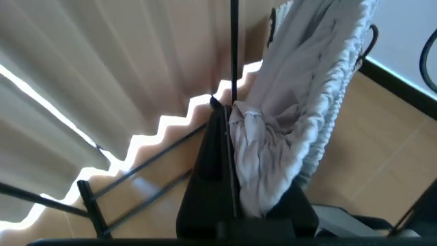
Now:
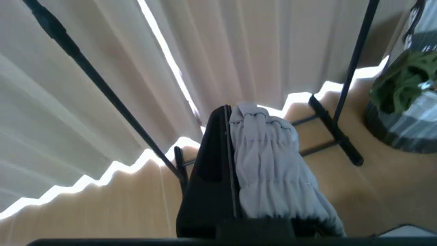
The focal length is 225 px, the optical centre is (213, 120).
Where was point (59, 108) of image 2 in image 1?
out of view
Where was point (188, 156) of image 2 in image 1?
[96, 187]
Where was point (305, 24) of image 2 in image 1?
[185, 34]
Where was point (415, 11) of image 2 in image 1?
[271, 21]
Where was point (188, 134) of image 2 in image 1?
[91, 164]
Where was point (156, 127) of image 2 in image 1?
[43, 169]
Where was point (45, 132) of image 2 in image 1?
out of view
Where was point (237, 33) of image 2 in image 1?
[114, 53]
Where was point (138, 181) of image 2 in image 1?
[37, 234]
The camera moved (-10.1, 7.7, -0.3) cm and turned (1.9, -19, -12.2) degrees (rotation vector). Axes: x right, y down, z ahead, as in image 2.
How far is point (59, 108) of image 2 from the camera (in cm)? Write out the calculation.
Match in image 1: out of view, so can't triangulate
Estimated depth ≈ 78.6 cm
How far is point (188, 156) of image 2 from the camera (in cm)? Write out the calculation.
Match in image 1: (96, 187)
Lens distortion: small
Without the rotation = (96, 187) rotated by (-1.9, 19, 12.2) degrees = (168, 171)
Parallax in x = 168 - 188 = -20 px
Pixels from centre = 168 - 213 = -45 px
Depth = (focal length × move right - pixels from centre × move ahead) / parallax = (225 × (-10.1) - (-45) × (-0.3)) / (-20) = (-2272.5 - 13.5) / (-20) = -2286 / (-20) = 114.3 cm
